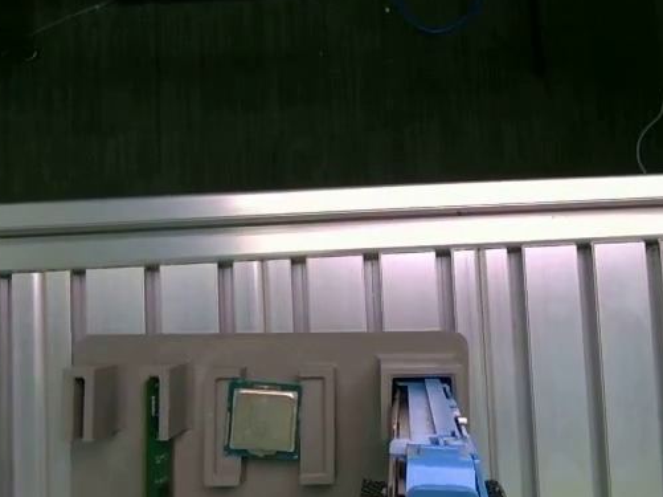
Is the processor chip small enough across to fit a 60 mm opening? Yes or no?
Yes.
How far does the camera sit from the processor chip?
265 mm.
